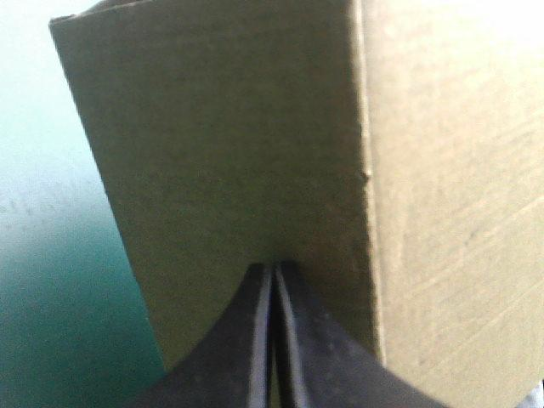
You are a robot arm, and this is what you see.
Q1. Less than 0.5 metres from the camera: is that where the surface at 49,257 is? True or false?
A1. True

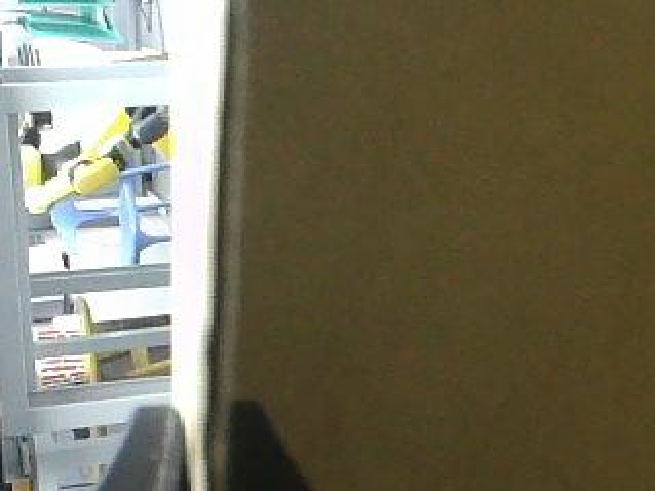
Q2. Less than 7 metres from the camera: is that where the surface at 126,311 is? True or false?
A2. True

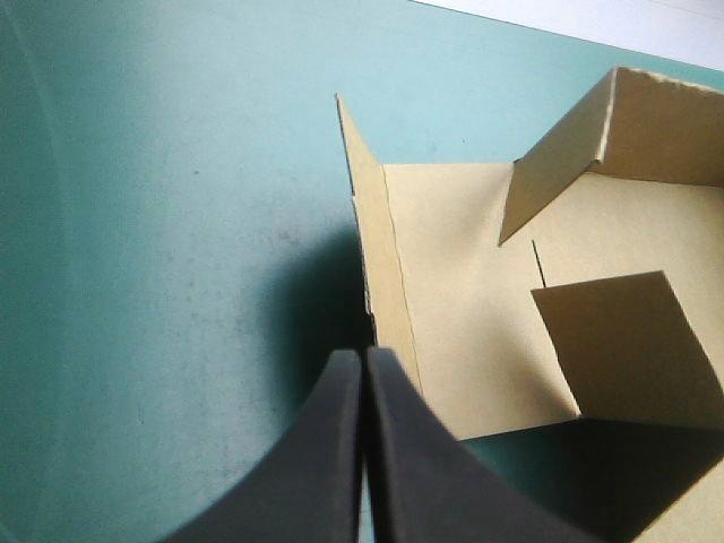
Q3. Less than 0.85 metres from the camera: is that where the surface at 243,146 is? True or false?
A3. True

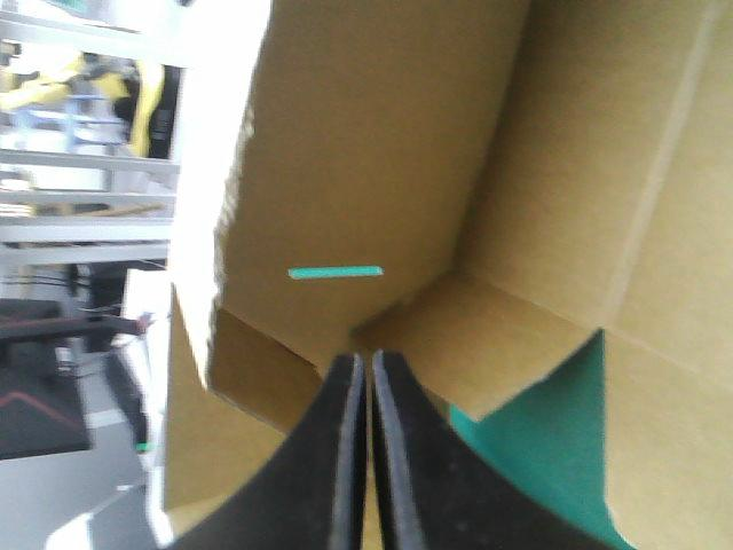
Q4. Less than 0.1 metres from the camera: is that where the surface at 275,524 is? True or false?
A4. True

